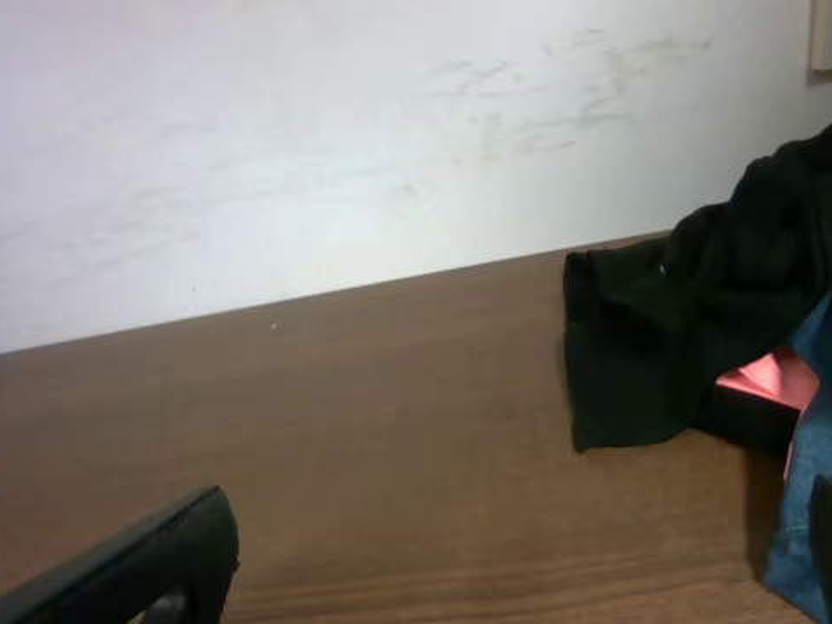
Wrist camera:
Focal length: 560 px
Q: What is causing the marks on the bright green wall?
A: The wall is white rather than green, and the photo doesn't show what caused its marks.
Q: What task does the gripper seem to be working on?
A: It seems to be handling clothes or fabric, perhaps sorting or folding them, though no item is being held yet.
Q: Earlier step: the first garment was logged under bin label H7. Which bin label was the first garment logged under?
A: Bin label H7
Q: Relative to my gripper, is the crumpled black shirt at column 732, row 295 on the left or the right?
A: Right.
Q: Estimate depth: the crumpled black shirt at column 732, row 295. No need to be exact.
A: 33 cm.
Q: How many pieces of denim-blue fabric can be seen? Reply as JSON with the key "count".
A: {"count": 1}
